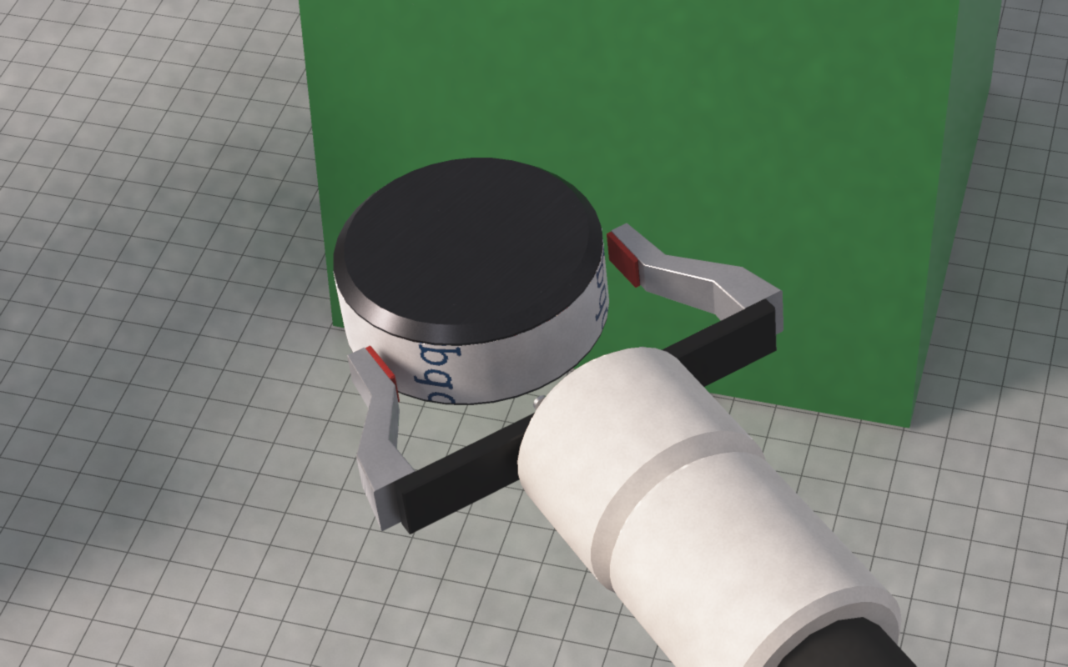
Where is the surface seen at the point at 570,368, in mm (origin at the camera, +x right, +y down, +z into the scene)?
(11, 11, 776)

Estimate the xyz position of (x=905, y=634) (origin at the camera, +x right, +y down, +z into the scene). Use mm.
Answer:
(247, 201, 1660)

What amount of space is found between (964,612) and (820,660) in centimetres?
105.3

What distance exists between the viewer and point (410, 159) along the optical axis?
174.9cm

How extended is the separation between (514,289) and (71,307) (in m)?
1.203

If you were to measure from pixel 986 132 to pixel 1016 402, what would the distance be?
31.2 centimetres

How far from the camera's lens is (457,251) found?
775 mm

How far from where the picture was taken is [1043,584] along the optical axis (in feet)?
5.544

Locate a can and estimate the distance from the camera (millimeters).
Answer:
(473,279), 765 millimeters

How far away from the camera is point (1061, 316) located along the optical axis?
1881 mm

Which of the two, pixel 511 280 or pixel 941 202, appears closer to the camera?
pixel 511 280

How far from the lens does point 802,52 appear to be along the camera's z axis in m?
1.594

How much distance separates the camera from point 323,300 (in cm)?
191.2

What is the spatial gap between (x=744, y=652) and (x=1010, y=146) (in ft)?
4.711

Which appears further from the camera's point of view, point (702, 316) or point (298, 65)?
point (298, 65)

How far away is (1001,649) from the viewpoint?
165.0 cm

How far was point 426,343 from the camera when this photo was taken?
75.4 cm

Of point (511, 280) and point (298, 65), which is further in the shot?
point (298, 65)
